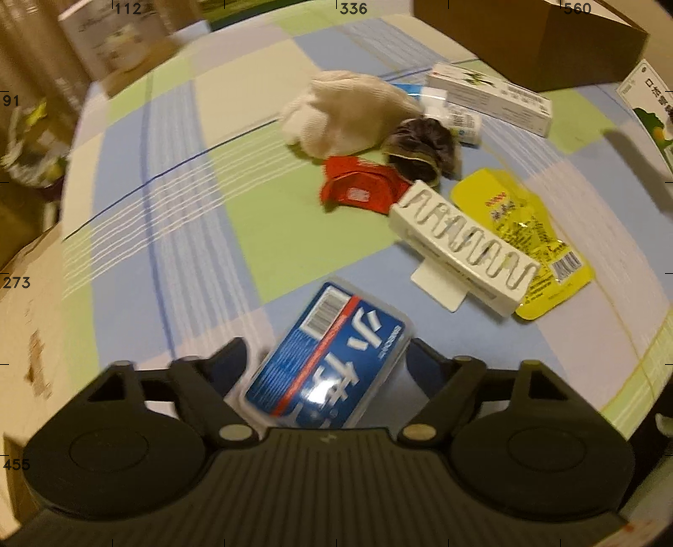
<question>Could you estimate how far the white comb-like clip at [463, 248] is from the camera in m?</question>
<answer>0.15</answer>
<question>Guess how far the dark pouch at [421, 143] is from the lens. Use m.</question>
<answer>0.19</answer>
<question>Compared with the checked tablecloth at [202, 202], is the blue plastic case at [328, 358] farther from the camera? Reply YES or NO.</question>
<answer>NO</answer>
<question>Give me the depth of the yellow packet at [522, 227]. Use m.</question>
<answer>0.17</answer>
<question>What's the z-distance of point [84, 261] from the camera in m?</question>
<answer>0.24</answer>
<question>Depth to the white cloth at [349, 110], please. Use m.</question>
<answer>0.20</answer>
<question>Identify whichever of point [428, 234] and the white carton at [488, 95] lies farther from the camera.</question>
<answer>white carton at [488, 95]</answer>
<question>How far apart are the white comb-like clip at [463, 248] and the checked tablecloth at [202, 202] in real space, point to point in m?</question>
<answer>0.20</answer>
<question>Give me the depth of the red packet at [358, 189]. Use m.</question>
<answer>0.21</answer>
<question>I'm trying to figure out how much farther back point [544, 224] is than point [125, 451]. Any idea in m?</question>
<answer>0.14</answer>
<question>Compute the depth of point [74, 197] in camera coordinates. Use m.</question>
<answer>0.28</answer>
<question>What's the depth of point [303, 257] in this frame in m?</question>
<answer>0.21</answer>
